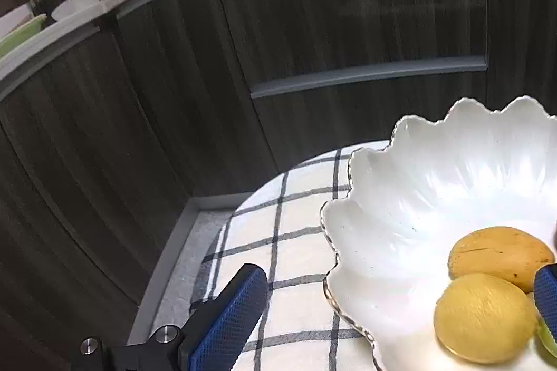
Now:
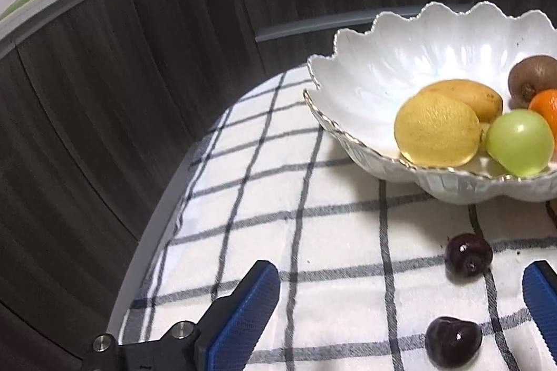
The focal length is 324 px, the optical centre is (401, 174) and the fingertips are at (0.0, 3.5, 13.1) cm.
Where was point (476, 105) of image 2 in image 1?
[528, 276]
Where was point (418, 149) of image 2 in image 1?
[466, 354]
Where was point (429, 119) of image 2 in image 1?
[478, 327]
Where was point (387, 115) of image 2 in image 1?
[417, 266]
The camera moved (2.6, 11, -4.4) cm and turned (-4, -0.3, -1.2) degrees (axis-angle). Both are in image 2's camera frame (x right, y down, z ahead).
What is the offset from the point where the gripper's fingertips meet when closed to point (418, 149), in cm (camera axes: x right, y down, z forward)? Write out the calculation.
Match in image 1: (466, 354)
Lens distortion: too large to triangulate
Depth ~ 21.5 cm
Right of the camera = (x - centre x) * depth / focal length = (418 - 401) * 21.5 / 324 = 1.1 cm
Down from the camera = (y - centre y) * depth / focal length = (149 - 174) * 21.5 / 324 = -1.7 cm
From the fingertips = (right, down, depth) - fingertips = (1.1, -1.7, 21.5) - (0.0, 3.5, 13.1) = (1.1, -5.2, 8.4) cm
Between the fingers? no
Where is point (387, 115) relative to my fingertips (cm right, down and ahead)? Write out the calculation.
Match in image 1: (417, 266)
Lens distortion: small
Corrected for the turn = (417, 266) rotated by (4, 0.3, 1.2) degrees = (417, 242)
Parallax in y = 242 - 115 = 127 px
Pixels from centre = 242 - 174 = 68 px
Depth = (focal length * move down - pixels from centre * move ahead) / parallax = (324 * 11 - 68 * (-4.4)) / 127 = (3564 - (-299.2)) / 127 = 3863.2 / 127 = 30.4 cm
Right of the camera = (x - centre x) * depth / focal length = (387 - 401) * 30.4 / 324 = -1.3 cm
Down from the camera = (y - centre y) * depth / focal length = (115 - 174) * 30.4 / 324 = -5.5 cm
From the fingertips = (right, down, depth) - fingertips = (-1.3, -5.5, 30.4) - (0.0, 3.5, 13.1) = (-1.3, -9.0, 17.3) cm
Between the fingers? no
